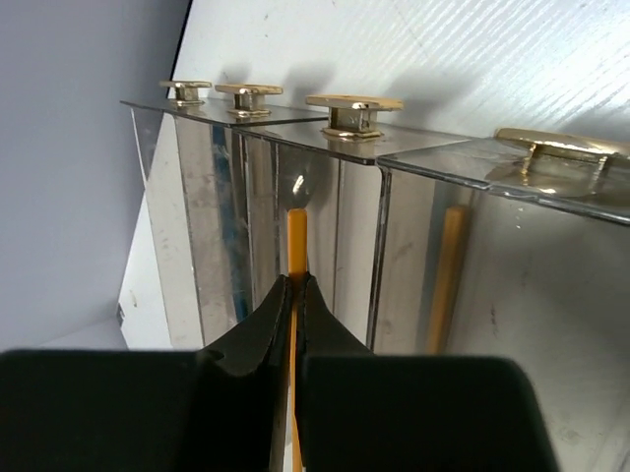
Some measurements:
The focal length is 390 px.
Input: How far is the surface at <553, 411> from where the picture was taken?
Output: 15.8 centimeters
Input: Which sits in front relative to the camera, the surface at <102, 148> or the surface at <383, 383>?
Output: the surface at <383, 383>
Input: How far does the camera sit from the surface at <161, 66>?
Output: 36.2 centimeters
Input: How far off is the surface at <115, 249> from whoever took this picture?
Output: 63.9 centimeters
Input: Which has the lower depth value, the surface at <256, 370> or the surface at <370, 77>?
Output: the surface at <256, 370>
